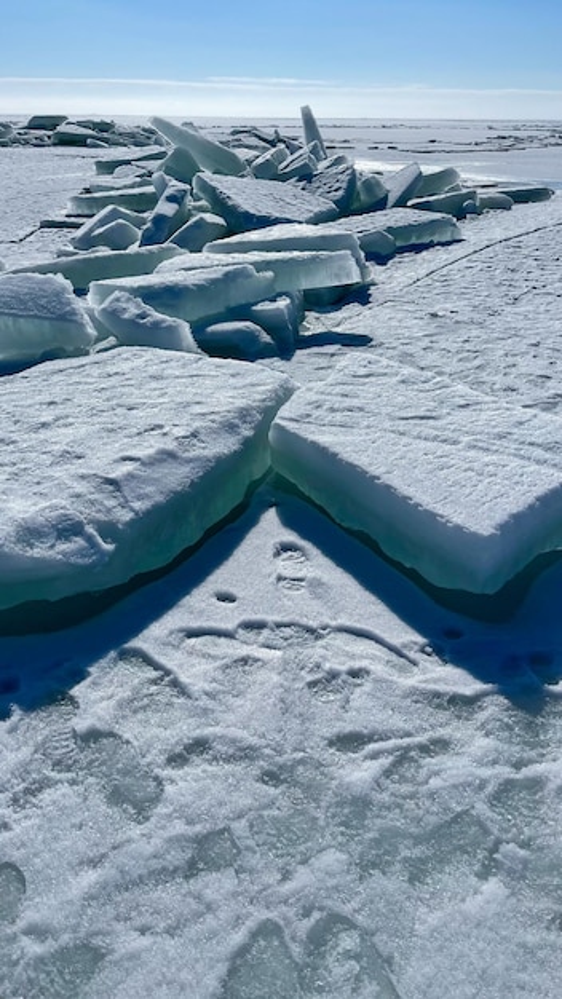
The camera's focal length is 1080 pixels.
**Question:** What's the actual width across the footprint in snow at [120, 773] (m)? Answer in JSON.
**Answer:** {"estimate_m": 0.11}

